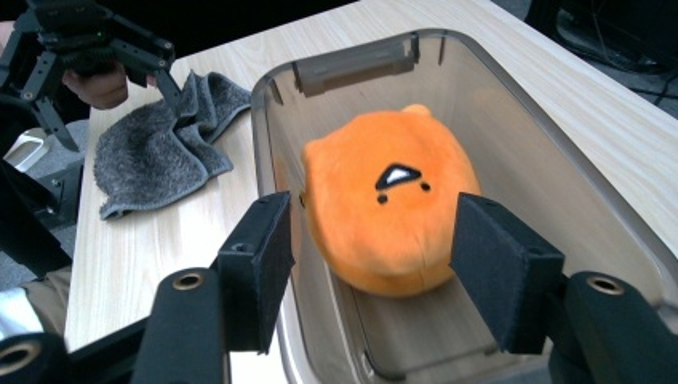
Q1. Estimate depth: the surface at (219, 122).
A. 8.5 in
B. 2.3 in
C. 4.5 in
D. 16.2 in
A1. D

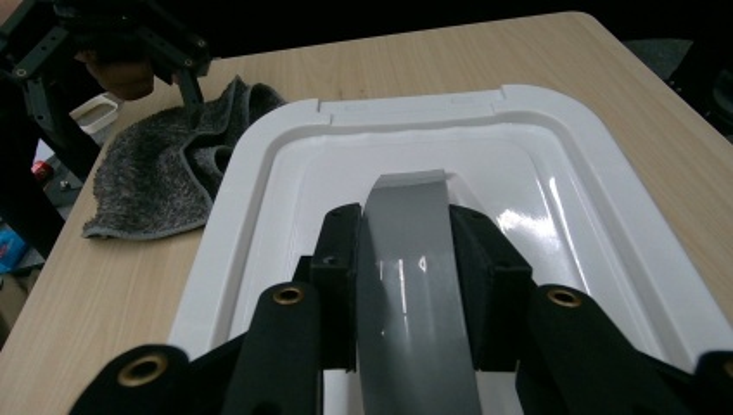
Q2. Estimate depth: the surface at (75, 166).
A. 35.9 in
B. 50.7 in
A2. B

